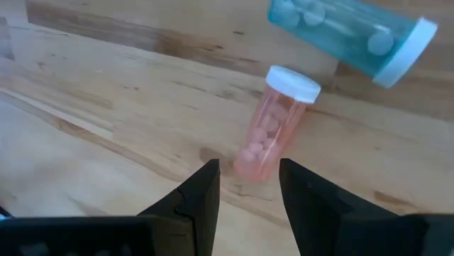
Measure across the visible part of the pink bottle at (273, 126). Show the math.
Real span ≈ 2.6 cm
Endpoints: (253, 116), (293, 136)
Span in pixels = √((293 - 253)² + (136 - 116)²) = 45 px
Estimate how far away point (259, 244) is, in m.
0.167
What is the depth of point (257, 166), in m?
0.149
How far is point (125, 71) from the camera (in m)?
0.180
